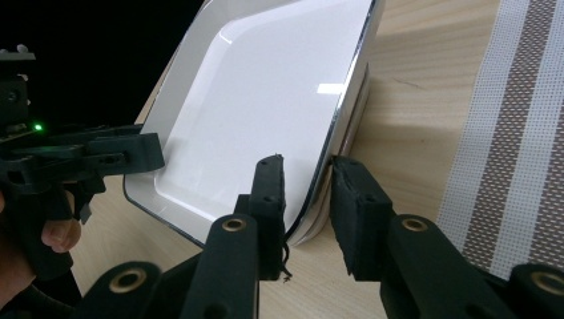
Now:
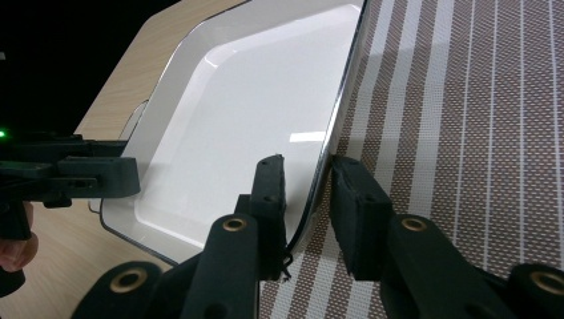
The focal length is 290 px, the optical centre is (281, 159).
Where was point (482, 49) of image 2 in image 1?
out of view
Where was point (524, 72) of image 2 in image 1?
out of view
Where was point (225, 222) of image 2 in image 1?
on the gripper
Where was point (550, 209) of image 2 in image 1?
out of view
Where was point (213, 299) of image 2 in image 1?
on the gripper
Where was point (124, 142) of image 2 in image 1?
moved
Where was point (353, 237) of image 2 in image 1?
on the gripper
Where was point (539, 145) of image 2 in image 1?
out of view
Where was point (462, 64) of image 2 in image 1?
out of view
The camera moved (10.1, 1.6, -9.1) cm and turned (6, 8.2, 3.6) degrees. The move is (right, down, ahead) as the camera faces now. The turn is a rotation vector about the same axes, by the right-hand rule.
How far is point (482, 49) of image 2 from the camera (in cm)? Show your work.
In image 1: out of view, so can't triangulate
Depth ≈ 18.1 cm
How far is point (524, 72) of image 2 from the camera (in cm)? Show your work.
In image 1: out of view, so can't triangulate
Depth ≈ 16.0 cm
